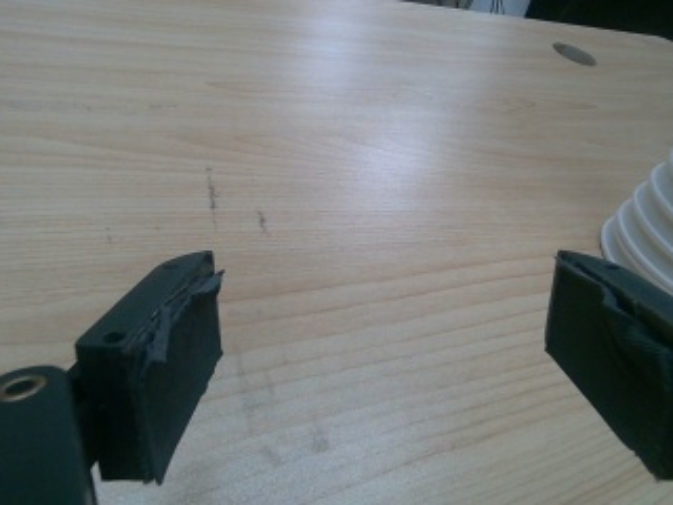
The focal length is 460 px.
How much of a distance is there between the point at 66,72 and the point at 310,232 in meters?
0.171

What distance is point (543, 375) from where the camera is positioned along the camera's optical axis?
187 millimetres

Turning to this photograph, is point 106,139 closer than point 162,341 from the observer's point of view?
No

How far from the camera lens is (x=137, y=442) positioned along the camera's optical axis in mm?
68

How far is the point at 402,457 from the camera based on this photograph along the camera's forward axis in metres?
0.151

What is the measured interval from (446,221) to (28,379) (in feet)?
0.679

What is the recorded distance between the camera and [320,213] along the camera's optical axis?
22.3 centimetres

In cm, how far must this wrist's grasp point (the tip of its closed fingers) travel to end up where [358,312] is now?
7.6

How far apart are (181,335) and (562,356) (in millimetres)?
76

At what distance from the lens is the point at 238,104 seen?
0.271 meters

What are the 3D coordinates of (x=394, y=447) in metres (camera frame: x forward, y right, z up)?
(0.153, 0.019, -0.065)

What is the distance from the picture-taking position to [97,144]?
22.0 cm

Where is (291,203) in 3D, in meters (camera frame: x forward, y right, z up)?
(0.223, -0.022, 0.024)

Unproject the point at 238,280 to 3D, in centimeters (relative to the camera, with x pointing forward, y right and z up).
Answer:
(18.5, -3.9, -1.1)

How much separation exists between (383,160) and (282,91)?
83 millimetres

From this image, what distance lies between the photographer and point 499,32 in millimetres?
470

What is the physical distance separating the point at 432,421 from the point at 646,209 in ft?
0.529

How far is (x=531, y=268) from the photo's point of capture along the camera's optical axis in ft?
0.758

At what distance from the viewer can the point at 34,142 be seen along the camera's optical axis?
8.32 inches

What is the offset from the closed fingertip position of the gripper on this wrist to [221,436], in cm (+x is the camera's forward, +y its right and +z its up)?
(2.9, -4.6, -5.0)

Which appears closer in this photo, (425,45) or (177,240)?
(177,240)

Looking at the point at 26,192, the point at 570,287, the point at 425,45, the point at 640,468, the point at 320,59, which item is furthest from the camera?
the point at 425,45

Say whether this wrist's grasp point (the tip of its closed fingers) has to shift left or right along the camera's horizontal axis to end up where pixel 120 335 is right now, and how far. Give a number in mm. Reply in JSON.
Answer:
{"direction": "left", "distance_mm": 41}

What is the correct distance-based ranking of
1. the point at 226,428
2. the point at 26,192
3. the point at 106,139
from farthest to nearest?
the point at 106,139 > the point at 26,192 > the point at 226,428

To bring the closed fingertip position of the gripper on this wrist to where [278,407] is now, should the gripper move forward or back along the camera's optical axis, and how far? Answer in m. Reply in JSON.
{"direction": "forward", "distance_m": 0.040}

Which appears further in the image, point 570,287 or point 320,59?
point 320,59

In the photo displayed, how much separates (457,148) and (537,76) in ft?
0.592
